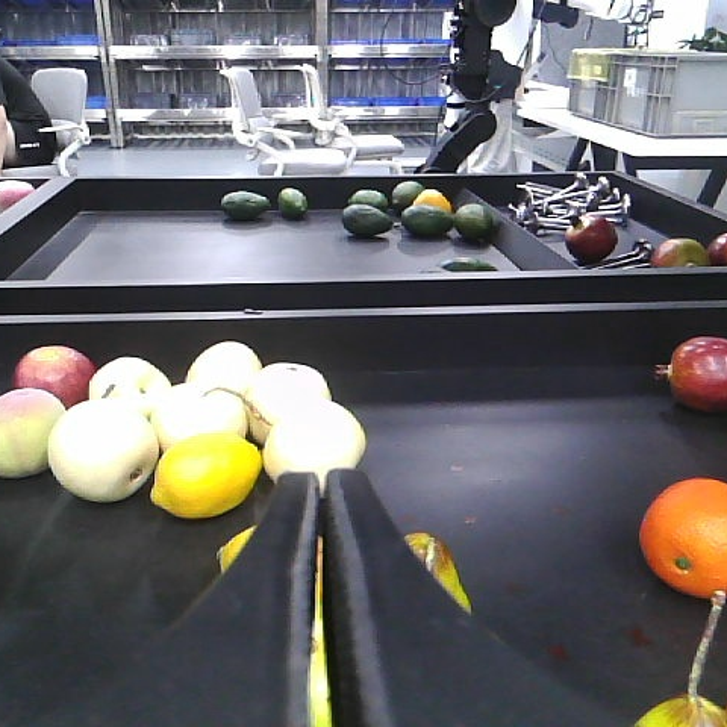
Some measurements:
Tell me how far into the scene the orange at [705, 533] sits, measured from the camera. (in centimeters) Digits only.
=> 48.5
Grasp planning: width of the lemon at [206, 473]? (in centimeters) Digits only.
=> 8.1
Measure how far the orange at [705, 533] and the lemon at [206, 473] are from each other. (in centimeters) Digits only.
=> 34.7
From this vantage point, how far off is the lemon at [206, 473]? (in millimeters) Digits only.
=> 577
